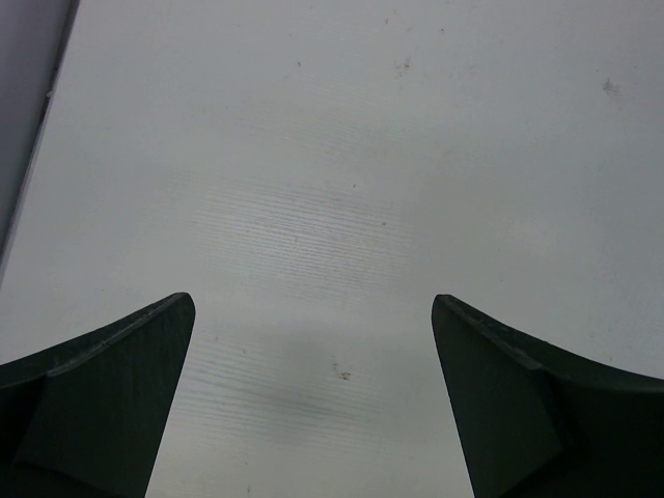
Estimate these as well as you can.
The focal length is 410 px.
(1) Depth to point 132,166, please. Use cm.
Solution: Estimated at 33.3 centimetres.
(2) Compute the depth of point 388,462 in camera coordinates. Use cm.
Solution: It's 32.6 centimetres away.
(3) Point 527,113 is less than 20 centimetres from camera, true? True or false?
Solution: false
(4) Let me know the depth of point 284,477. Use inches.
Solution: Roughly 12.6 inches from the viewpoint.
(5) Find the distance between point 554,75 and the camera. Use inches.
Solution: It's roughly 14.4 inches from the lens.
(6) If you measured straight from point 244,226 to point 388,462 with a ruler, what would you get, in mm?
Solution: My estimate is 225 millimetres.
